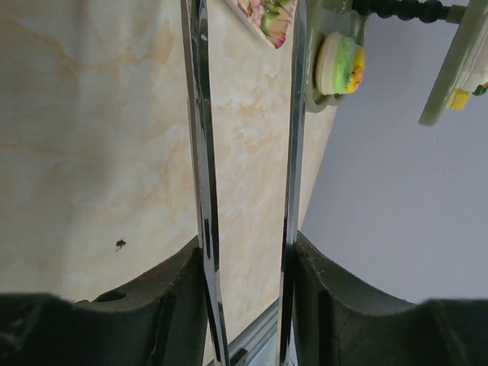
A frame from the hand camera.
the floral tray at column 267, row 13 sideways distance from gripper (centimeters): right: 1.1
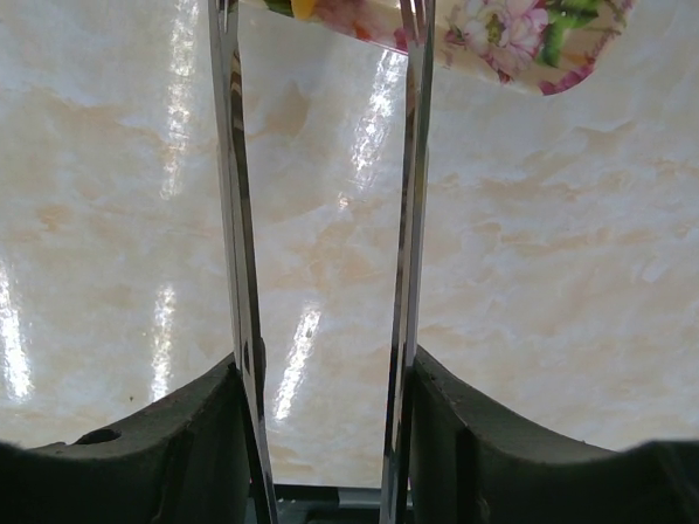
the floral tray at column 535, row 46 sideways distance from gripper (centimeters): right: 7.8
